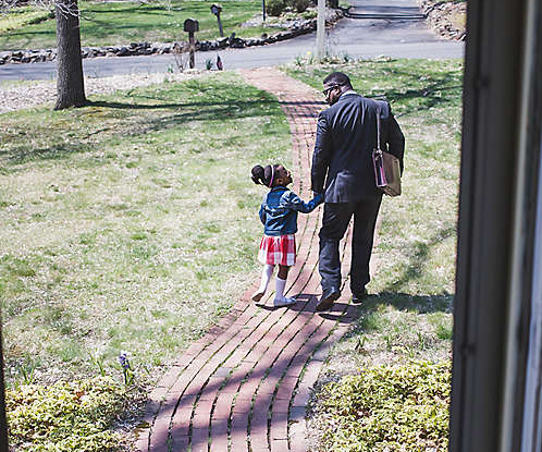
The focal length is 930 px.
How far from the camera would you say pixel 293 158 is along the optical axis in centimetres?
1200

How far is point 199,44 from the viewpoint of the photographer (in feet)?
75.1

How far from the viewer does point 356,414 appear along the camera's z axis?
5.68 metres

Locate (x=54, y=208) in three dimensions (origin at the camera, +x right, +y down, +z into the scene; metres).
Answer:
(-2.46, -0.20, 10.62)

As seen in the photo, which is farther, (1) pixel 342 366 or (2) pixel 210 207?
(2) pixel 210 207

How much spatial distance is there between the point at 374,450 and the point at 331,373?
1206 mm

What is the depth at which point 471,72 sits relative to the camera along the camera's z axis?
2043mm

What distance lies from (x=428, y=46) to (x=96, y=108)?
28.9ft

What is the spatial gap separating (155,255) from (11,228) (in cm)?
185

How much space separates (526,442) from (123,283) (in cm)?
648

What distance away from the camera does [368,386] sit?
5.93m

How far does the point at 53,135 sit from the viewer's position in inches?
560

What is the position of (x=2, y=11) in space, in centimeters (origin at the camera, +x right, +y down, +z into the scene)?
(-468, -373, 1633)

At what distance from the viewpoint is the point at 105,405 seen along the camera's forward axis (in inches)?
227

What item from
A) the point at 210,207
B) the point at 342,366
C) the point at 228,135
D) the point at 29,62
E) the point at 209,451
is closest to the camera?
the point at 209,451

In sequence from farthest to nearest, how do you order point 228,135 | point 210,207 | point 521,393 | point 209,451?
point 228,135 > point 210,207 > point 209,451 > point 521,393

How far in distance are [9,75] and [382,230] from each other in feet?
42.4

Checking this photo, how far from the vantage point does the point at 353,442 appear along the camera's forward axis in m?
5.24

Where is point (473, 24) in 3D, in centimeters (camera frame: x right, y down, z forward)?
(44, -44, 204)

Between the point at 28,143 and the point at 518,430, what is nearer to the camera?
the point at 518,430

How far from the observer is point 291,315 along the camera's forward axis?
291 inches

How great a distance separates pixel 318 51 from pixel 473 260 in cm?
1711

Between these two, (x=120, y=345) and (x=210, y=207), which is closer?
(x=120, y=345)
